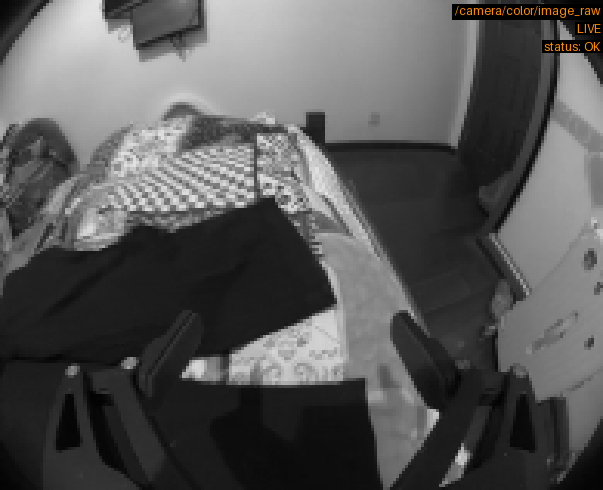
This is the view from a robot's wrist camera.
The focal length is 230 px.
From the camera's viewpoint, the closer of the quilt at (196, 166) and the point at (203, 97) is the quilt at (196, 166).
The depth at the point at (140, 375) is 60 millimetres.
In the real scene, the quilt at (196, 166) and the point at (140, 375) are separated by 433 millimetres, point to point.
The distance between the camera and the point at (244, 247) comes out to 270 millimetres.
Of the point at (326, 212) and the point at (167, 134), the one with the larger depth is the point at (167, 134).
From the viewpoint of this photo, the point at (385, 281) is 273 millimetres away.
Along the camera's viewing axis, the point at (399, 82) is 1190 millimetres out.
